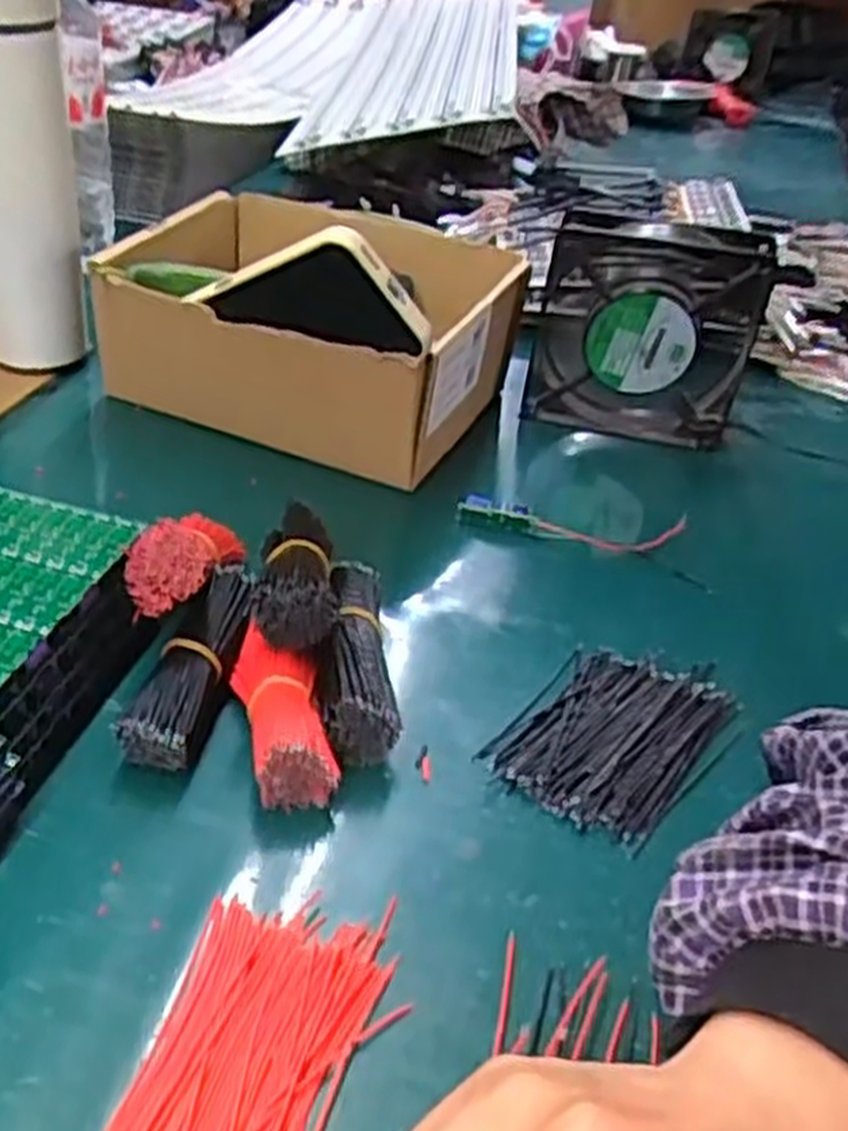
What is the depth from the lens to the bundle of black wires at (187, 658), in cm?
42.5
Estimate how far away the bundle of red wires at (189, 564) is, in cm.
45.3
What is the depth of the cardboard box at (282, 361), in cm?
63.1
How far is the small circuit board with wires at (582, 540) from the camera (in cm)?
54.6
